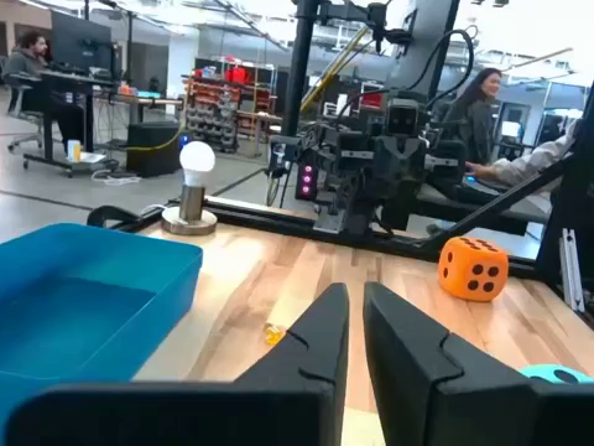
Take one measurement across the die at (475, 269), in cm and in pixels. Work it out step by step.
Actual size ~ 10.0 cm
Opposite edges: (440, 262), (506, 276)
Size in the image = sqrt((506 - 440)**2 + (276 - 262)**2) = 67 px
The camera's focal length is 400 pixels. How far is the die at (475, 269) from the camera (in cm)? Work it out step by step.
Depth = focal length * actual size / size in the image = 400 * 10.0 / 67 = 59.7 cm
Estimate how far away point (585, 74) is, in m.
3.793
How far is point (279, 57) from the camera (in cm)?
471.0
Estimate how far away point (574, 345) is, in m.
0.524
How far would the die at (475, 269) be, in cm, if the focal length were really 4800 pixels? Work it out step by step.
Depth = focal length * actual size / size in the image = 4800 * 10.0 / 67 = 716.4 cm
